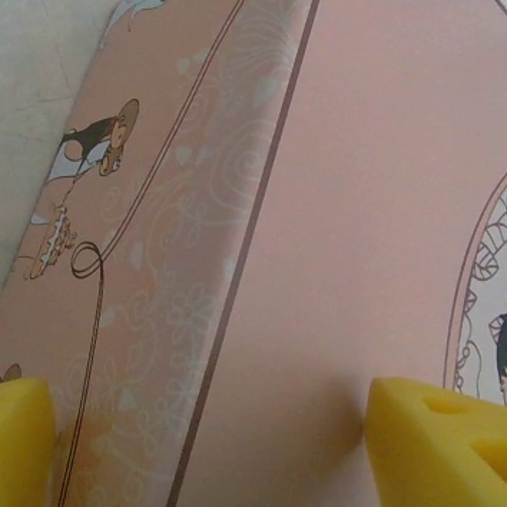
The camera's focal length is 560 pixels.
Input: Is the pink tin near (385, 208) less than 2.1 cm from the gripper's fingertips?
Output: No.
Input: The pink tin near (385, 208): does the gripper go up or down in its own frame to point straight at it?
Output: Up.
